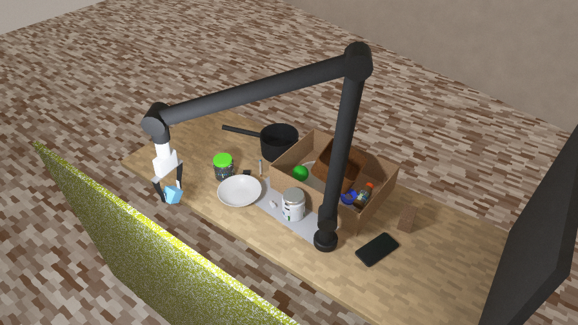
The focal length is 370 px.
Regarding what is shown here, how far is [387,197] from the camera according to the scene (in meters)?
1.443

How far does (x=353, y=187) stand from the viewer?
1.482 metres

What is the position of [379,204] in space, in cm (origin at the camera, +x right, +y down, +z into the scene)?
(34.3, 16.0, 139.2)

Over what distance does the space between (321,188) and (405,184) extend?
3.480 feet

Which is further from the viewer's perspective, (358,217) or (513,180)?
(513,180)

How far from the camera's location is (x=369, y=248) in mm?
1260

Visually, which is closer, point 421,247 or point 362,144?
point 421,247

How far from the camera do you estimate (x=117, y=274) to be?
5.870 feet

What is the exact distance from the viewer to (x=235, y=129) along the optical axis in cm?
159.7

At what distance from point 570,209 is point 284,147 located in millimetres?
1014

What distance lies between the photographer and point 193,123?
1.823m

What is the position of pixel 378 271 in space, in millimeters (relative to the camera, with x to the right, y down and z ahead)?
(294, 358, 1203)

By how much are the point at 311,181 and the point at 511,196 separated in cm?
148.0

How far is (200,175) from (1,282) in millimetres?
1256

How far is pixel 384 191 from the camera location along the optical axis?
1372 millimetres

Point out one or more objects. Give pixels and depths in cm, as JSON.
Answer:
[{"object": "bowl", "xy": [239, 190], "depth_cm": 147.5}, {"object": "block", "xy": [172, 194], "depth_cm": 116.8}, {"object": "ball", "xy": [300, 173], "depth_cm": 144.7}, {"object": "phone", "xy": [377, 249], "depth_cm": 125.6}]

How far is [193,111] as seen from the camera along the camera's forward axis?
91.9cm

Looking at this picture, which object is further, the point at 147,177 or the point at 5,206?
the point at 5,206
